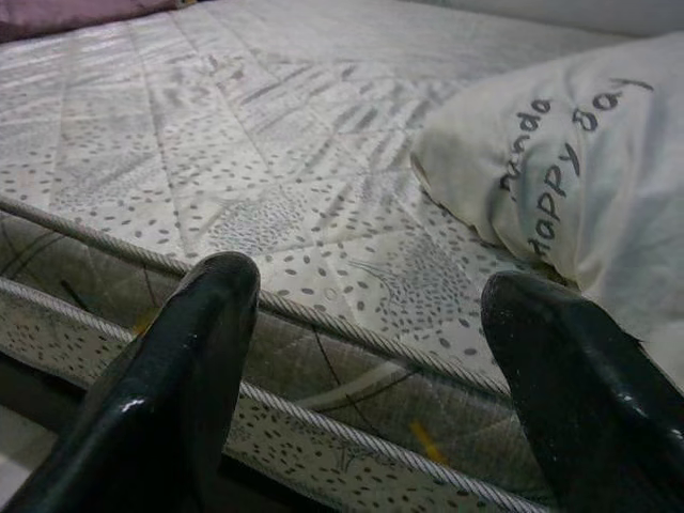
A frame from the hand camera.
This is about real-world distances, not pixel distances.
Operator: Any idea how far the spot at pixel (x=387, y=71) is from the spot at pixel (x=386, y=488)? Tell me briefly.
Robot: Around 654 mm, point to point.
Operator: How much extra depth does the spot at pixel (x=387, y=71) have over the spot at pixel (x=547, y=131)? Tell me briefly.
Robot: Around 448 mm deeper.
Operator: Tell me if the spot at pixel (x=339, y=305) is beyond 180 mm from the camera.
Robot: Yep
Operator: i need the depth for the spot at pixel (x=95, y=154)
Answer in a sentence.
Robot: I'd estimate 441 mm.
